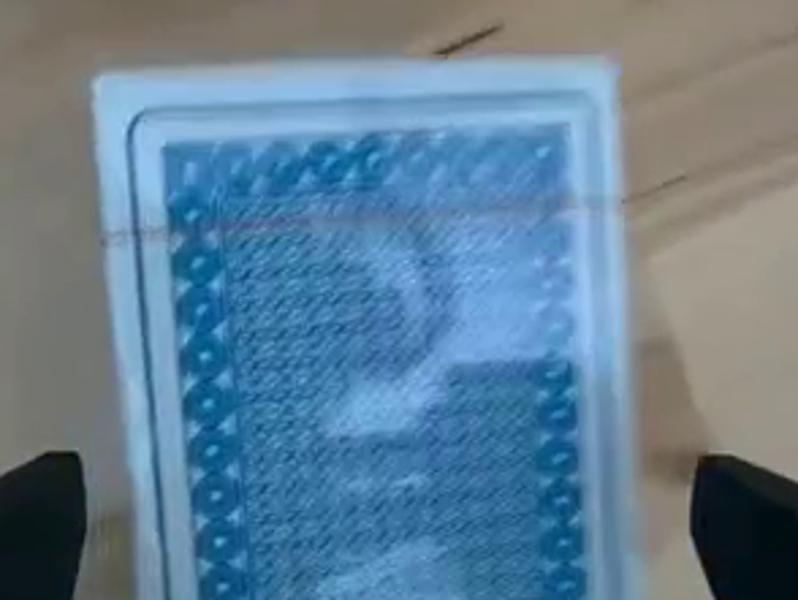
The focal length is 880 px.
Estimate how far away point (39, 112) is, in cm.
11.2
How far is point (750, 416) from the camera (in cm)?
13.5
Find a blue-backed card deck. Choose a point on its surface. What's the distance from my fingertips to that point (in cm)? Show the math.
Where the fingertips would meet: at (403, 501), depth ≈ 10.9 cm
Blue-backed card deck: at (362, 207), depth ≈ 10.3 cm
Forward = object depth − fingertip depth = 10.3 − 10.9 = -0.6 cm
Right of the fingertips ≈ -0.5 cm
Down from the fingertips ≈ -3.5 cm
Total distance = √(forward² + right² + down²) = √((-0.6)² + (-0.5)² + (-3.5)²) = 3.6 cm
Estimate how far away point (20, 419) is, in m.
0.113
